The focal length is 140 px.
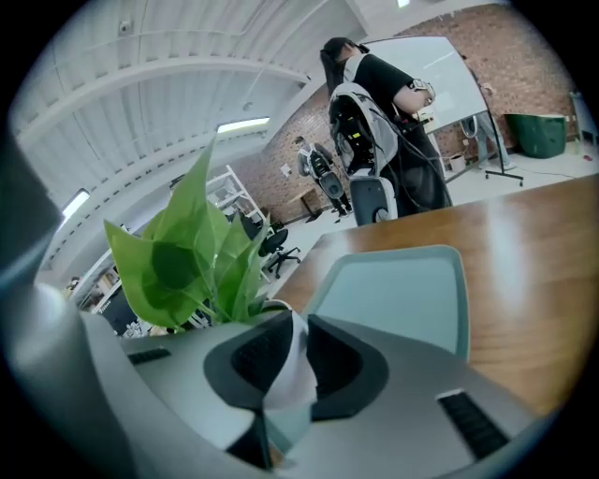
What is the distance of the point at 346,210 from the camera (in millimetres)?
2602

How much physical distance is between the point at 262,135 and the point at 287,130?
0.878 meters

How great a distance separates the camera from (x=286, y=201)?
171.12 inches

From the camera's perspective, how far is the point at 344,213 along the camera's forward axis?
103.11 inches

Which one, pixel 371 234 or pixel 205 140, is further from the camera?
pixel 205 140

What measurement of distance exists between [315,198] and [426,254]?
144.11 inches

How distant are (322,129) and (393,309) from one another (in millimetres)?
3362

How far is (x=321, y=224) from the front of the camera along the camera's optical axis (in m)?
2.942

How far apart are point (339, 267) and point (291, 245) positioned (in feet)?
8.531

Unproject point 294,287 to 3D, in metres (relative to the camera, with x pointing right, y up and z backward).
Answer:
(-0.015, -0.130, -0.361)

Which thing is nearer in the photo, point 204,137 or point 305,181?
point 204,137

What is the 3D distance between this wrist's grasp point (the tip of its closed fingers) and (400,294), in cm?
17.9

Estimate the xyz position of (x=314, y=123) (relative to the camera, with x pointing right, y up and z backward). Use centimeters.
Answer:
(31.3, 245.4, -250.1)

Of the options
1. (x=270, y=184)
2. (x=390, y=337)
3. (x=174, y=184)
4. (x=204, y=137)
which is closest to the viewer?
(x=390, y=337)

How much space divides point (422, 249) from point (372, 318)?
0.146 m

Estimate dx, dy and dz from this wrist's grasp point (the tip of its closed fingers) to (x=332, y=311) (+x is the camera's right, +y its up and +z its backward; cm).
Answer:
(6.5, -7.7, -12.7)

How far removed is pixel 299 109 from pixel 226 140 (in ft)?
5.999

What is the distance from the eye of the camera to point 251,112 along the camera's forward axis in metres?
2.360

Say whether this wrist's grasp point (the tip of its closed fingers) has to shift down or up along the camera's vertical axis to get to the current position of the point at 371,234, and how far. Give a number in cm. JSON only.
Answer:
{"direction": "up", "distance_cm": 6.4}

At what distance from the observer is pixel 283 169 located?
3.723 m

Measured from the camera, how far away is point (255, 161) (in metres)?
4.072

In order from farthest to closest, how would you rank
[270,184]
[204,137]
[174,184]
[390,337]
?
[270,184] > [204,137] > [174,184] > [390,337]

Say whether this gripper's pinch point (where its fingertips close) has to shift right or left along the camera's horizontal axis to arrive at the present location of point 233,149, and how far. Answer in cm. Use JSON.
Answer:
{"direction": "left", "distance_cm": 161.0}

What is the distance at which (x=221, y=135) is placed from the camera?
7.963ft

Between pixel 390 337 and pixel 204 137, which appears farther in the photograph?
pixel 204 137

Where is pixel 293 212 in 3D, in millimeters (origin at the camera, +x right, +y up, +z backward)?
(-216, 820, -4444)

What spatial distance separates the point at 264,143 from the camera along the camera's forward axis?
3.446 m
